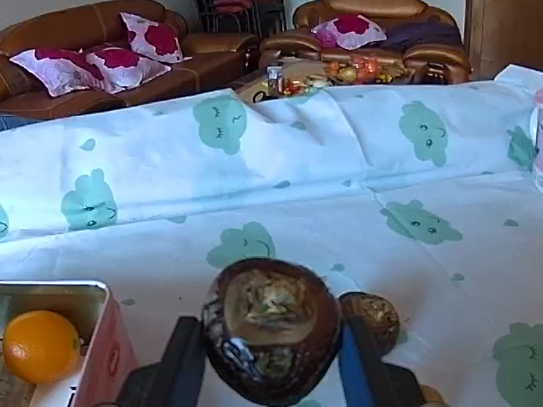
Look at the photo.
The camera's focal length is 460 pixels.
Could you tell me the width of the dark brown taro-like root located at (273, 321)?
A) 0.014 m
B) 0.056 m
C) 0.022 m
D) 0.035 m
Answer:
D)
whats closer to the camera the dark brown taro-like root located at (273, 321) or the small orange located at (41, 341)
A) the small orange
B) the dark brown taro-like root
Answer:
B)
